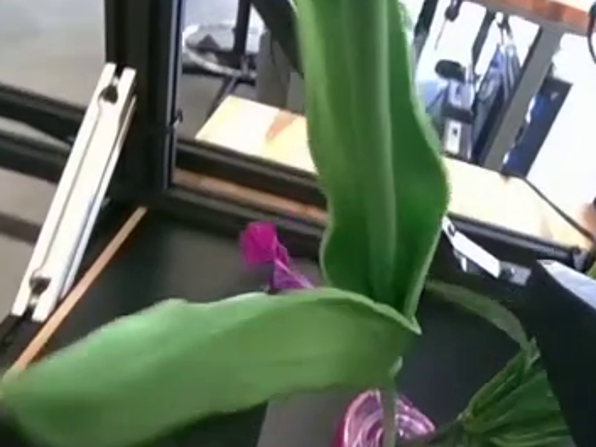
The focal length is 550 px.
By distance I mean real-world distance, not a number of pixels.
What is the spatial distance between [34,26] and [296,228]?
2.41 m

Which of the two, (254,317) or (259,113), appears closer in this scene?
(254,317)

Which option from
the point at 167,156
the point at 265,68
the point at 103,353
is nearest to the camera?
the point at 103,353

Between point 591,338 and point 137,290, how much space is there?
0.31m

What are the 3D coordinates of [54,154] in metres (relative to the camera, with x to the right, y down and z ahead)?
(-0.171, -0.050, 0.410)

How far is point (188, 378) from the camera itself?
6.5cm

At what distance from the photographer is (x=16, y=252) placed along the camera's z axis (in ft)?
4.76

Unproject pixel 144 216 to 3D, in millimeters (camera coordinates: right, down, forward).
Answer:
(-105, -5, 398)

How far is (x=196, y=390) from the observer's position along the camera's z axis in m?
0.07

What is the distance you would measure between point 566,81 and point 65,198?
5.942ft

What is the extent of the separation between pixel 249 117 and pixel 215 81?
65.91 inches

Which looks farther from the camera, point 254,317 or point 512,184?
point 512,184

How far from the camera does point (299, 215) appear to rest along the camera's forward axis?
0.41 m

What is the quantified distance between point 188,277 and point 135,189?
75mm

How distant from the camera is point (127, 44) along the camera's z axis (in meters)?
0.33

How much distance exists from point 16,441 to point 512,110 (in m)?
1.59

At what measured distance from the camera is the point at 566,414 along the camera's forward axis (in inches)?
3.47

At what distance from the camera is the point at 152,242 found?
1.257 ft

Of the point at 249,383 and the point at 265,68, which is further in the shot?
the point at 265,68

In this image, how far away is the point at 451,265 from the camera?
376 millimetres

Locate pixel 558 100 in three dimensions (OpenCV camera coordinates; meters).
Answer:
(0.883, -0.418, 1.747)

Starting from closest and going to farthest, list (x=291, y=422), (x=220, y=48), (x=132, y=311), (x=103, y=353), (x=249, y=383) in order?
(x=103, y=353), (x=249, y=383), (x=291, y=422), (x=132, y=311), (x=220, y=48)

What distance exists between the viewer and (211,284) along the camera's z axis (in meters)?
0.36
